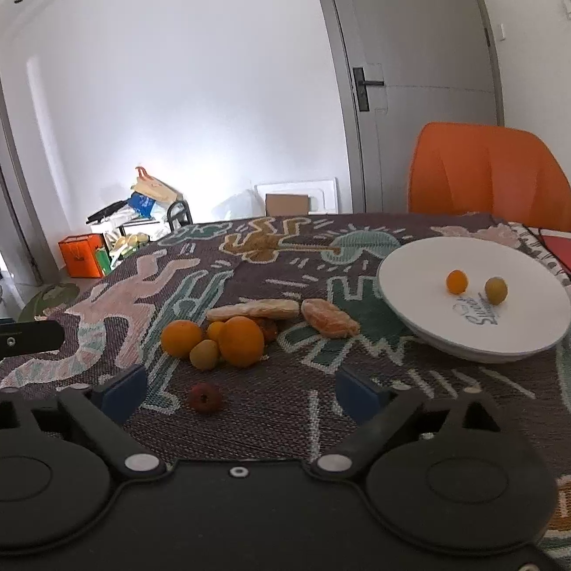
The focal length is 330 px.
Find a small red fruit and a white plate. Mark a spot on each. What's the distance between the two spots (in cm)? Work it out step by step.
Small red fruit: at (205, 398), depth ≈ 23.7 cm
White plate: at (428, 338), depth ≈ 22.3 cm
Difference across the image ≈ 17.8 cm
Depth difference = 23.7 − 22.3 = 1.4 cm
Straight-line distance = √(difference across the image² + depth difference²) = √(17.8² + 1.4²) = 17.9 cm
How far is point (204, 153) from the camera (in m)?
1.833
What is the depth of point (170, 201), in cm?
188.3
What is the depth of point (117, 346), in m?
0.337
